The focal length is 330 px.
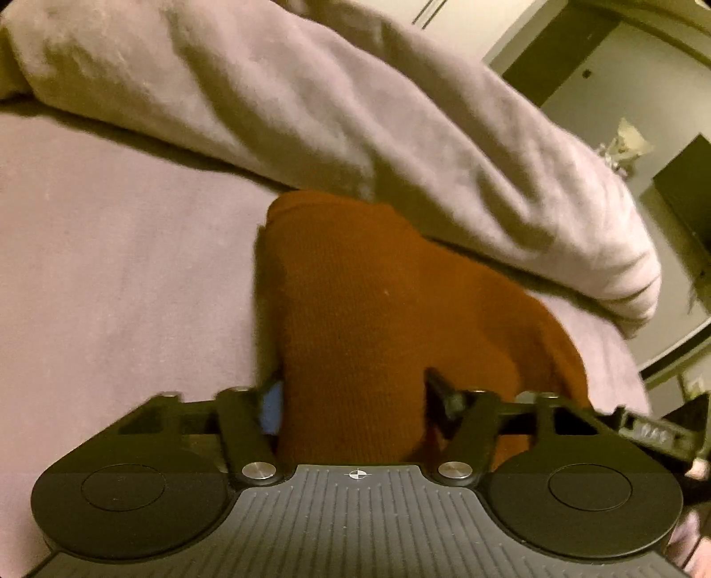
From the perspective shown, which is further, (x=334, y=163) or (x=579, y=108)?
(x=579, y=108)

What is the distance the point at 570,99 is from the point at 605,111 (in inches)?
17.38

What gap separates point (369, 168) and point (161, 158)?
6.14 inches

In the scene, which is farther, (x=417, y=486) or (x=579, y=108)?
(x=579, y=108)

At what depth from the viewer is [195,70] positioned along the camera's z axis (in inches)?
6.81

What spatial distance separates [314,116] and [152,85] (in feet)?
0.405

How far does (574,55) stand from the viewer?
79.29 inches

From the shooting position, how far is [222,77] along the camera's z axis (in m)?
0.179

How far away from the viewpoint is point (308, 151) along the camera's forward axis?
0.715ft

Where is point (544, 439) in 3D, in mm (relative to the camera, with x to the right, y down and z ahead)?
(46, 36, 66)

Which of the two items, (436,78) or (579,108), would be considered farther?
(579,108)

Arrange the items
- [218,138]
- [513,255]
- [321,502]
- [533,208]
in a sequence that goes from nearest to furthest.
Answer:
1. [321,502]
2. [218,138]
3. [533,208]
4. [513,255]

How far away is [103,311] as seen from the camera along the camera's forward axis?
131 millimetres

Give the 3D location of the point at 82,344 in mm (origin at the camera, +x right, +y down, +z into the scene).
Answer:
(-130, 24, 117)

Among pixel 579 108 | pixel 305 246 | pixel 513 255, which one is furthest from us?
pixel 579 108

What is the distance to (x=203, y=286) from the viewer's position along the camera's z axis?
170 mm

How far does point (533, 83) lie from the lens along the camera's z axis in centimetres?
251.3

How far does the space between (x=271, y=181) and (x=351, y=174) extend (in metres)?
0.061

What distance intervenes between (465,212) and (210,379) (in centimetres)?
23.6

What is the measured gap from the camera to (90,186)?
0.156m

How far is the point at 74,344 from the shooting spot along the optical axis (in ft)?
0.373

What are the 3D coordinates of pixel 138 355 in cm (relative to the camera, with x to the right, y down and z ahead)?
(-10.4, 2.9, 13.1)

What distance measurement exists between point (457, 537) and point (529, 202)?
0.311 m
